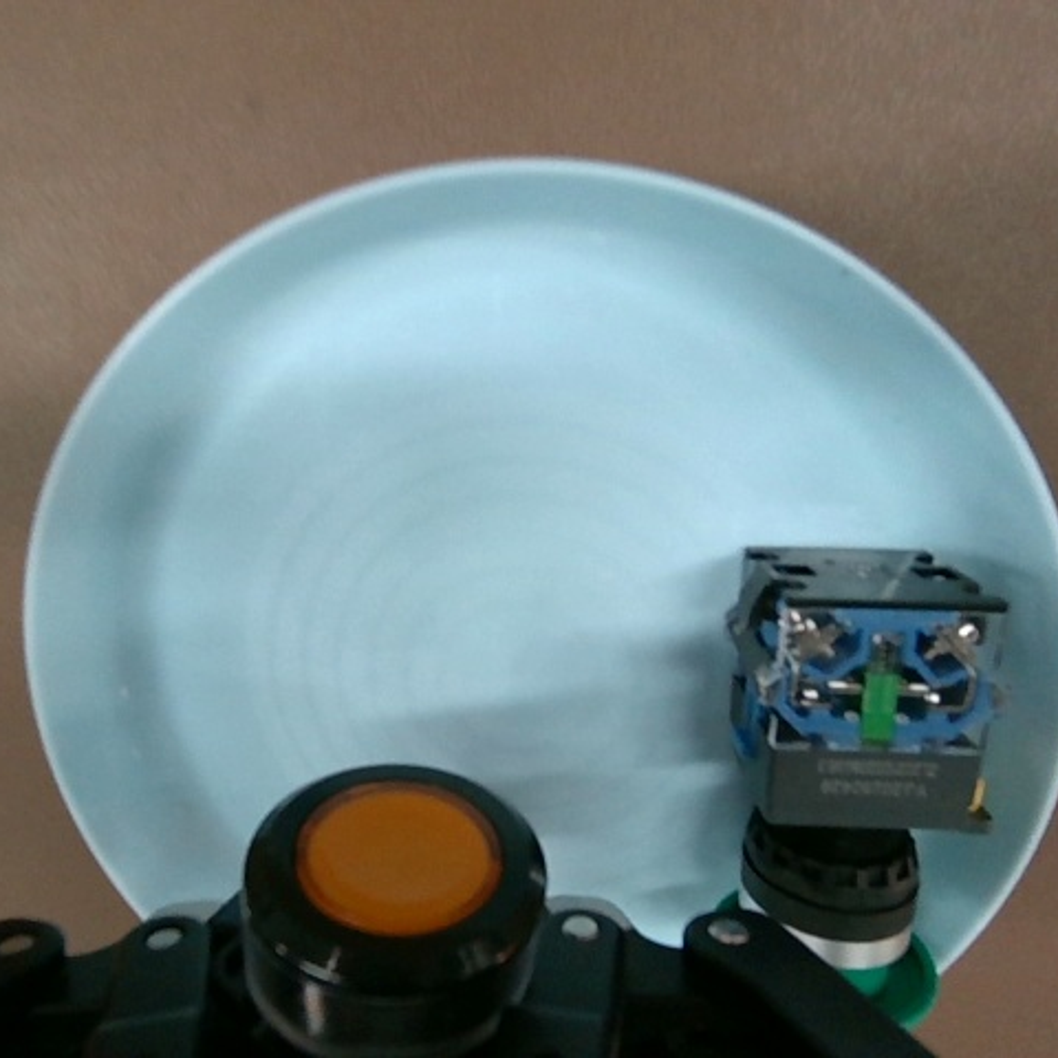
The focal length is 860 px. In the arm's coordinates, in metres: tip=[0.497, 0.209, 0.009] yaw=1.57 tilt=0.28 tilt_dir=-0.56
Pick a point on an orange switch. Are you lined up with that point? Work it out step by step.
Orange switch: pixel (391, 865)
Going straight down, the gripper lands at: (416, 812)
Gap right in the picture ≈ 0.010 m (measured parallel to the ground, though from here the point appears left of the landing spot)
Gap up in the picture ≈ 0.039 m (measured parallel to the ground, though from here the point appears below the landing spot)
Picture right, in the arm's axes = (cos(yaw), sin(yaw)) = (cos(1.57), sin(1.57)) = (0.001, 1.000)
Picture up, in the arm's axes = (-sin(yaw), cos(yaw)) = (-1.000, 0.001)
Move = gap right · picture right + gap up · picture up = 0.010 · (0.001, 1.000) + 0.039 · (-1.000, 0.001) = (-0.039, 0.010) m
Target = tip + move = (0.497, 0.209) + (-0.039, 0.010) = (0.458, 0.219) m
Length of the move = √((-0.039)² + 0.010²) = 0.040 m
Lined up (within 0.02 m)? 0.040 ≥ 0.02, so no
